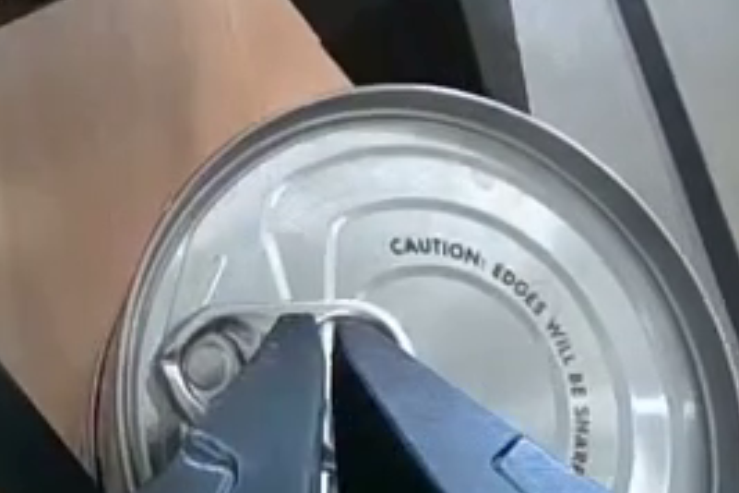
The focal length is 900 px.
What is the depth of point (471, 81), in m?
0.146
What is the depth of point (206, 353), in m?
0.110
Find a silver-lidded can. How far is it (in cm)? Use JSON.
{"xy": [399, 209], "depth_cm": 12.0}
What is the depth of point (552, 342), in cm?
11.8
